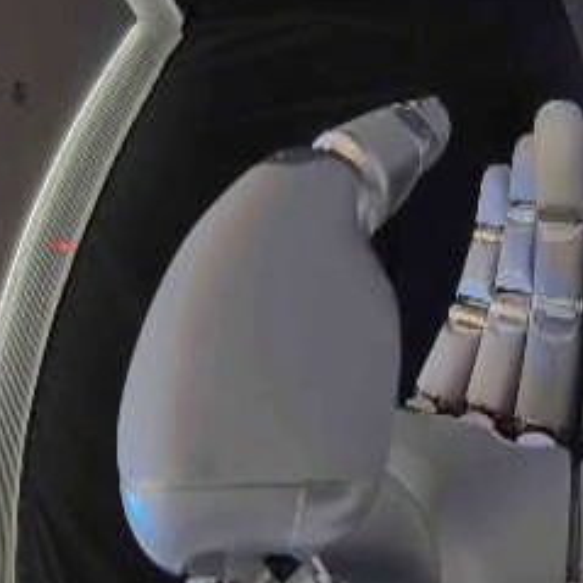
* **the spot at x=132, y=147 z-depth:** 44.3 inches
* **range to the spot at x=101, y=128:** 43.5 inches
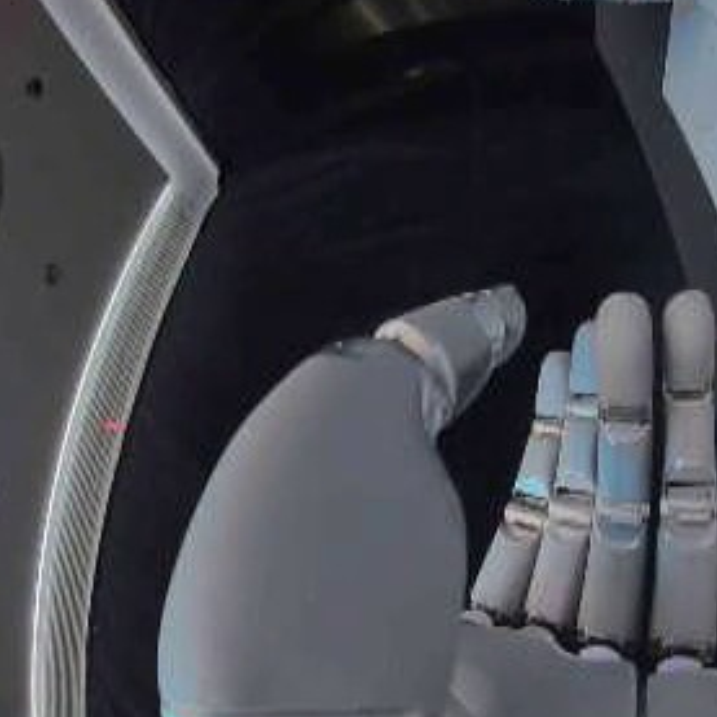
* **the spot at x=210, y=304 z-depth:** 41.9 inches
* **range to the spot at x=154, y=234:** 47.6 inches
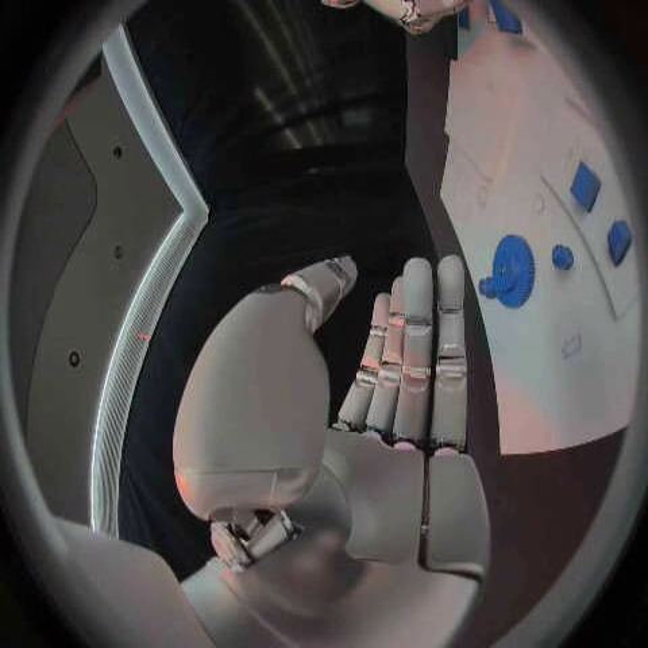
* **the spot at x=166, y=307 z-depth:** 35.1 inches
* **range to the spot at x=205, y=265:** 36.3 inches
